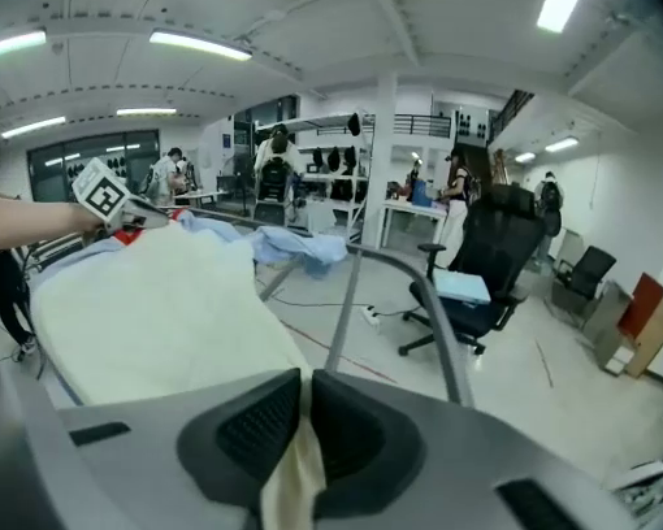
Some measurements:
**What's the distance from my viewpoint to the spot at pixel (291,251)? Reply in plain English.**
Maybe 0.4 metres.

**Looking at this photo, would you say the spot at pixel (304,246) is nearer to the camera than the spot at pixel (303,305)? (yes/no)**
yes

**Less than 1.5 metres between the lens and the spot at pixel (382,183)? (yes/no)**
no

**Which would the camera see as farther away: the spot at pixel (414,248) or the spot at pixel (438,282)? Reply in plain English.**
The spot at pixel (414,248) is the farther one.

**Could you estimate how far the spot at pixel (351,234) is from the camera? Reply in plain English.**
That's 3.0 metres.

**If I drew a straight line from the spot at pixel (351,234) to the spot at pixel (291,251), how long would it be? Reply in plain English.**
roughly 2.7 metres

**How far do you reckon the spot at pixel (304,246) is from the spot at pixel (382,183)? Reply in plain English.**
approx 2.9 metres

**The spot at pixel (414,248) from the spot at pixel (303,305), distance? Reply in plain English.**
roughly 2.2 metres

